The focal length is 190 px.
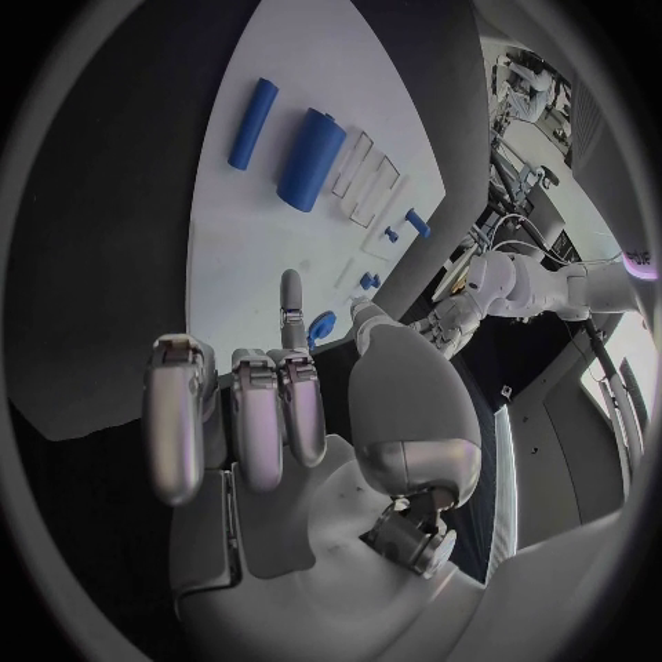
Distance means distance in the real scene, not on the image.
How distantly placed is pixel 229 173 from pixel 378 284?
0.30 metres

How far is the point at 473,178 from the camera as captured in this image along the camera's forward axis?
31.4 centimetres

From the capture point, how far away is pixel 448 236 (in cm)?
48.1

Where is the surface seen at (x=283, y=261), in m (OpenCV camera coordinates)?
(-0.048, -0.062, 0.197)

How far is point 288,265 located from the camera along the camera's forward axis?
0.676 ft

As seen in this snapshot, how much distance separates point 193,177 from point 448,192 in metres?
0.44

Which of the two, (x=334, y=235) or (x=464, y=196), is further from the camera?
(x=464, y=196)

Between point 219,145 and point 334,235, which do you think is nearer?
point 219,145

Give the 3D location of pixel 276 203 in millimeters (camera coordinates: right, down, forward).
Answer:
(-45, -91, 148)

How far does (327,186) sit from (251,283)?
114 millimetres

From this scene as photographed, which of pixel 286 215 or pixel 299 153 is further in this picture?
pixel 286 215

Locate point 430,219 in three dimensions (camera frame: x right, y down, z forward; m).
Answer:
(0.231, -0.196, 0.345)

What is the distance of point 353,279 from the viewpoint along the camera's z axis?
31.6 centimetres

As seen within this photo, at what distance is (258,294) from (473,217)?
2.429 feet

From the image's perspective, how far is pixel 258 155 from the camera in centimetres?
10.9

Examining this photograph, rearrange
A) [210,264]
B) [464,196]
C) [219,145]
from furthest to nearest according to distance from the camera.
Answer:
1. [464,196]
2. [210,264]
3. [219,145]

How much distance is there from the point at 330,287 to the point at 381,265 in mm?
117

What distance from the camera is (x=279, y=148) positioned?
0.11 metres

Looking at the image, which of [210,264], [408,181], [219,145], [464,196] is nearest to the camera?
[219,145]

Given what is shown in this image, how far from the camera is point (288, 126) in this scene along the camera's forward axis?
0.345 ft

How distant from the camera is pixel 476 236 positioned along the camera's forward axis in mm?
1120

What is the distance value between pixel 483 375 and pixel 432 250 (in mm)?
2421

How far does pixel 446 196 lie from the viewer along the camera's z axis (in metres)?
0.31
